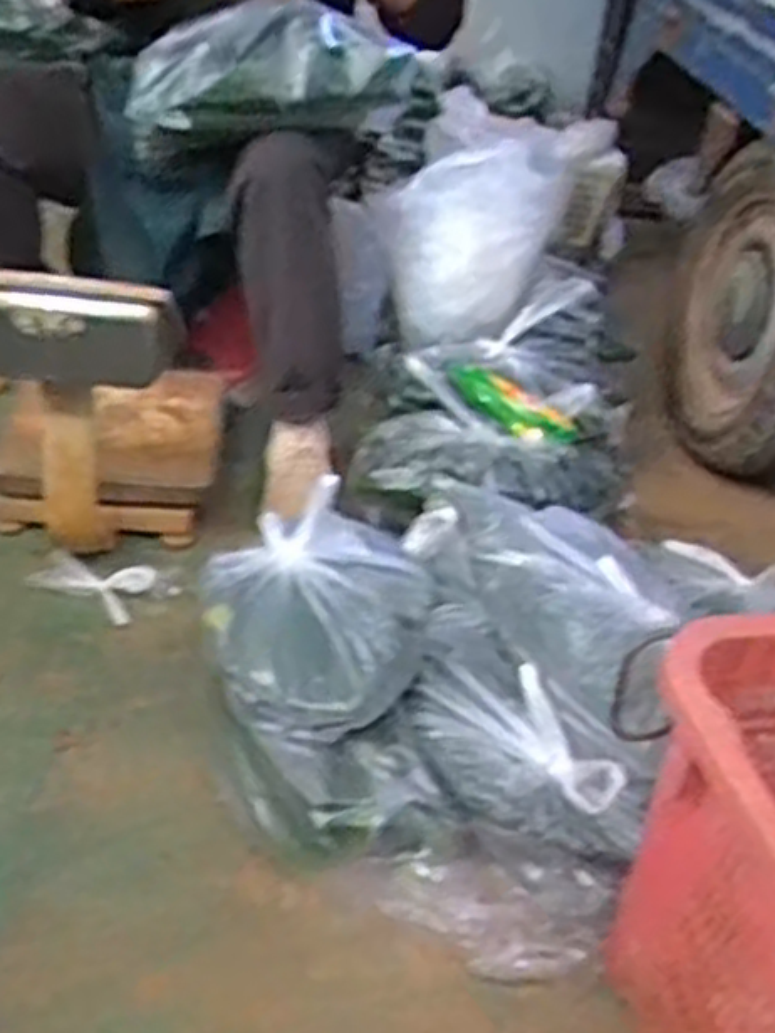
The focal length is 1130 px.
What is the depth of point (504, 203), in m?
1.492
